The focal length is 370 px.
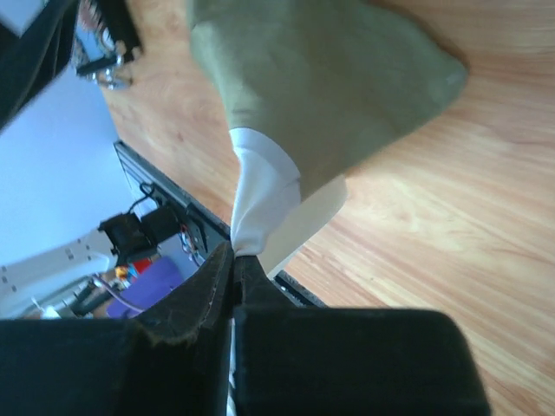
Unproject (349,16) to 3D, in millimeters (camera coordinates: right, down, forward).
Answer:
(40, -108, 211)

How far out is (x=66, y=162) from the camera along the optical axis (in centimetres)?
81.6

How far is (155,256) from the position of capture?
0.991 m

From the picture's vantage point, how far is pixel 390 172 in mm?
256

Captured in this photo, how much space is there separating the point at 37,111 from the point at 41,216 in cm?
24.5

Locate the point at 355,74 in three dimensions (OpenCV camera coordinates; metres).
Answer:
(0.043, -0.074, 0.210)

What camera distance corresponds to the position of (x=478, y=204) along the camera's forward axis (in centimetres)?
21.9

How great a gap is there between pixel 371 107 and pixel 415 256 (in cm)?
12.2

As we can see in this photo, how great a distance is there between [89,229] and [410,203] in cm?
88.1

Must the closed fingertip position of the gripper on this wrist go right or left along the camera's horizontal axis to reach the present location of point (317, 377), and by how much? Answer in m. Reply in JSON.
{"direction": "right", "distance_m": 0.020}

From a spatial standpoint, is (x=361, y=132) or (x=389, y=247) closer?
(x=361, y=132)

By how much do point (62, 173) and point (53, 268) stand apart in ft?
1.204

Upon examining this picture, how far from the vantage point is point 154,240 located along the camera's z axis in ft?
2.158

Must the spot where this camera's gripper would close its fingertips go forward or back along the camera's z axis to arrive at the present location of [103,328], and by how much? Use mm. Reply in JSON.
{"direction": "back", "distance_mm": 116}

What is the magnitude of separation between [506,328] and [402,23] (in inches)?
7.70

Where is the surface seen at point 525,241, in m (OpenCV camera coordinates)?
(0.133, 0.018, 0.207)

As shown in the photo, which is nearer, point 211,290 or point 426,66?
point 211,290

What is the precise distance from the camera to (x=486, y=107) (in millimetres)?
190

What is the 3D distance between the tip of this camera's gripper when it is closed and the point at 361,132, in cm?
10.6

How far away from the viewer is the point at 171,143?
22.14 inches

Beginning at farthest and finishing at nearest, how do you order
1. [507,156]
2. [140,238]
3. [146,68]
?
[140,238] > [146,68] > [507,156]

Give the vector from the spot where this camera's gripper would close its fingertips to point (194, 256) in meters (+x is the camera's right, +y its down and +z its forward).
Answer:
(-0.150, 0.079, 0.590)

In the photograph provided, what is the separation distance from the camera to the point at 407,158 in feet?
0.791

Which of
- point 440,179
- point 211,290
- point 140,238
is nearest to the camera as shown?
point 211,290

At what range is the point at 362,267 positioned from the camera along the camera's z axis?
335mm

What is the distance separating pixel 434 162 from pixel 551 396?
0.543ft

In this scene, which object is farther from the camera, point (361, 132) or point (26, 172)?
point (26, 172)
